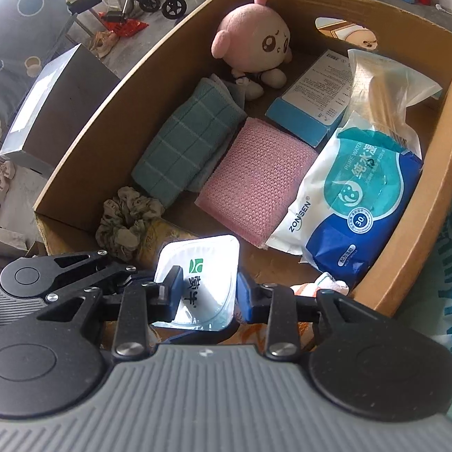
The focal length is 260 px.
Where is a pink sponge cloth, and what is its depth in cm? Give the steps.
Position in the image: (258, 185)
Edge pixels: (228, 228), (283, 131)
Apparent size = sqrt((283 - 228)^2 + (228 - 131)^2) = 112 px
Actual size ≈ 11.7 cm
Depth = focal length * actual size / apparent size = 260 * 11.7 / 112 = 27.2 cm
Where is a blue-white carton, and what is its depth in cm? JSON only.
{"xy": [310, 103], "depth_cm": 25.7}
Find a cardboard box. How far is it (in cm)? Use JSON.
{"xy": [425, 223], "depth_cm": 10.4}
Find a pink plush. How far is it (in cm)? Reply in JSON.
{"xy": [254, 38], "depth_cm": 24.1}
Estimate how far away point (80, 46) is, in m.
0.95
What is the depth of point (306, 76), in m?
0.27
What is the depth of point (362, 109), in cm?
20.7
